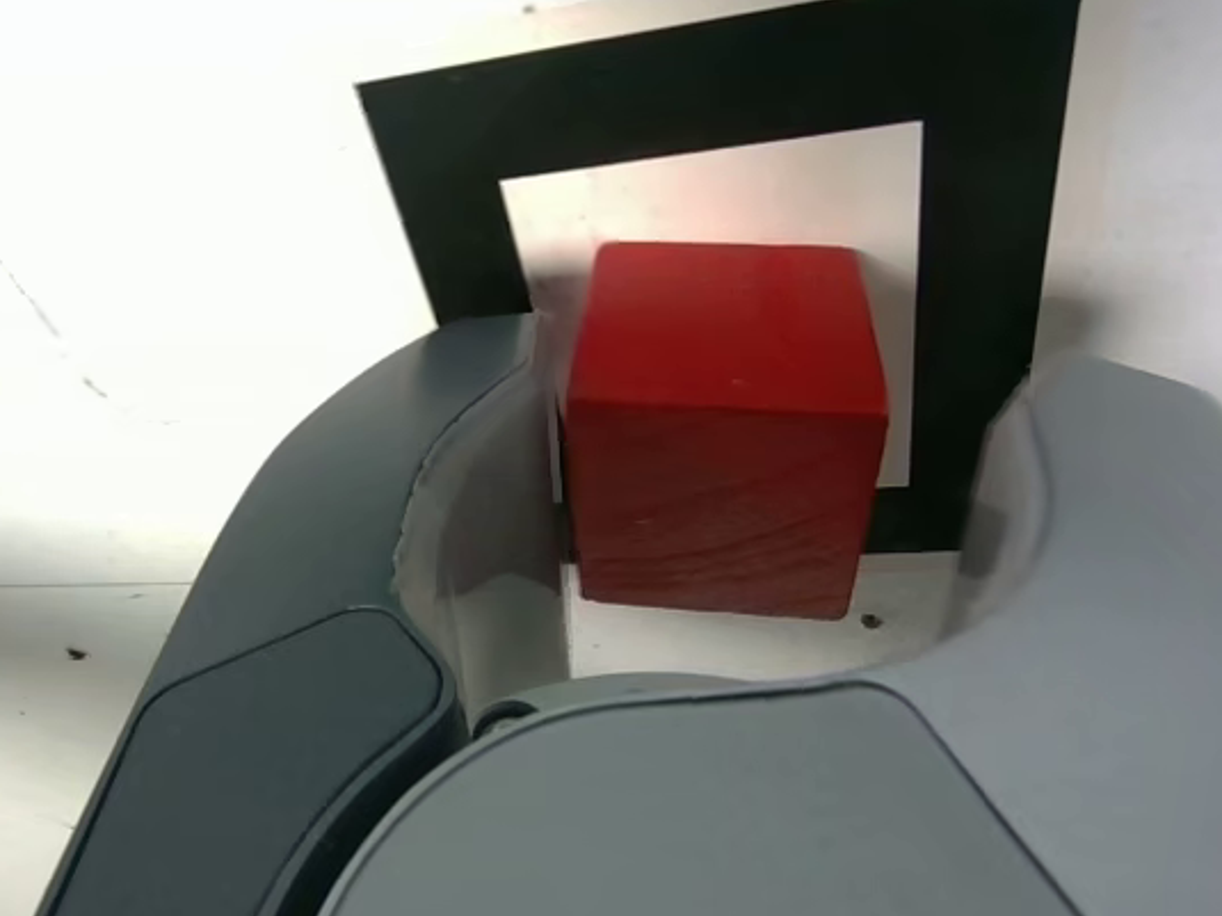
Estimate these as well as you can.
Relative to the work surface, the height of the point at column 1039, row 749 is 0.093 meters.
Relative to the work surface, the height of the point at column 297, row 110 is 0.000 meters.
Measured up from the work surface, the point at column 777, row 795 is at 0.098 meters.
